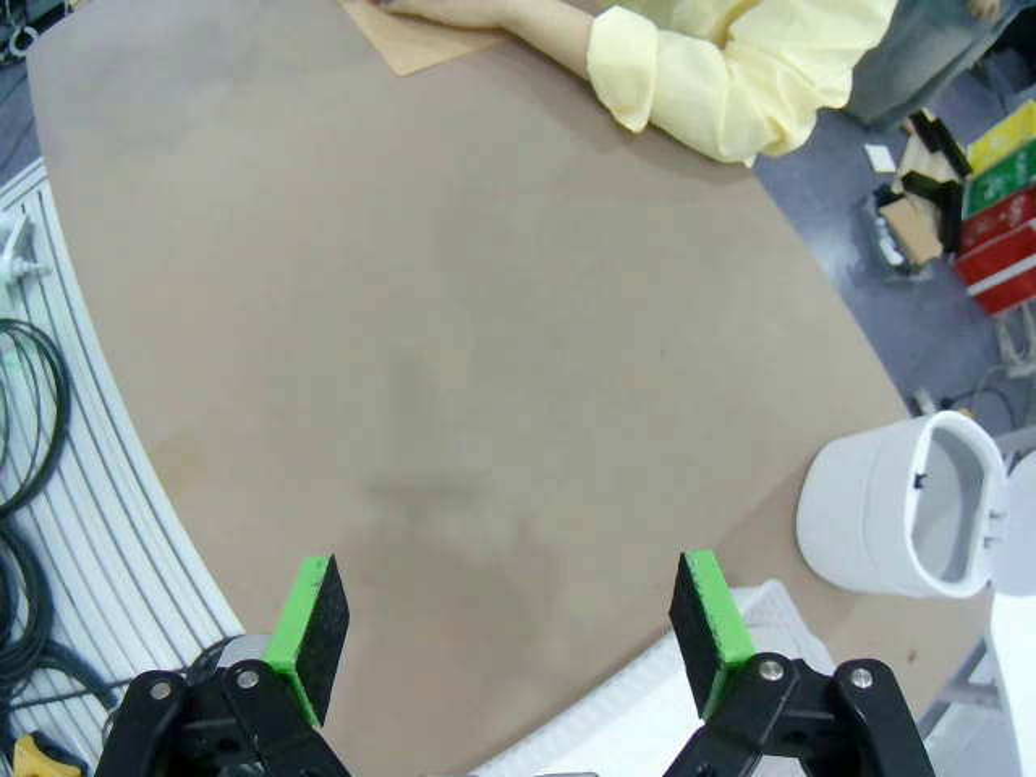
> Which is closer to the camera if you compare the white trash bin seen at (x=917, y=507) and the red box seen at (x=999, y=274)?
The white trash bin.
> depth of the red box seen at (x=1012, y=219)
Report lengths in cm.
Approx. 142.6 cm.
